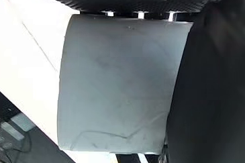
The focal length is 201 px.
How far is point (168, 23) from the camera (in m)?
0.08
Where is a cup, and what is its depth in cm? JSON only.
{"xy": [115, 82], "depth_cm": 7.2}
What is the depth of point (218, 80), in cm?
4.8
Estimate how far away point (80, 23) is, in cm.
7.8
